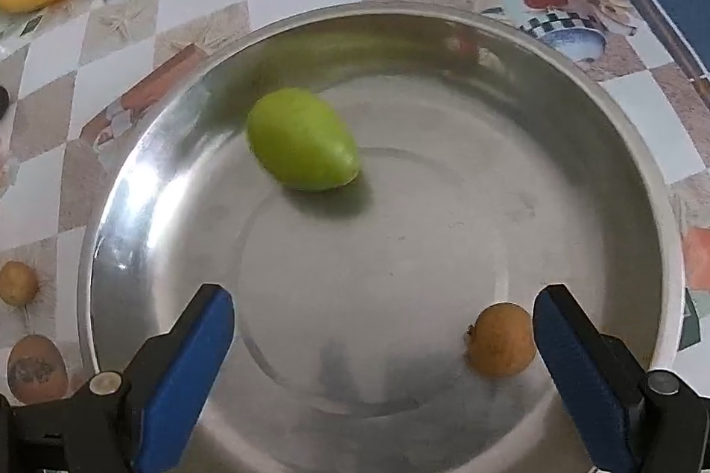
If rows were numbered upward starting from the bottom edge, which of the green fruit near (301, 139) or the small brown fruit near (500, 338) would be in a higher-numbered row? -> the green fruit
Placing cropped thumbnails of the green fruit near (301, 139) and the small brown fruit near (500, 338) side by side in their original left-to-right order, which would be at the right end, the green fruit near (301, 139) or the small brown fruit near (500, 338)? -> the small brown fruit
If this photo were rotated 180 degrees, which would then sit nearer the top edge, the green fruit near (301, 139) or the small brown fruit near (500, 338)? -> the small brown fruit
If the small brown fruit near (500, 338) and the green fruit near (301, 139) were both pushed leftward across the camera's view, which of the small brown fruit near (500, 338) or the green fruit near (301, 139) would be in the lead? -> the green fruit
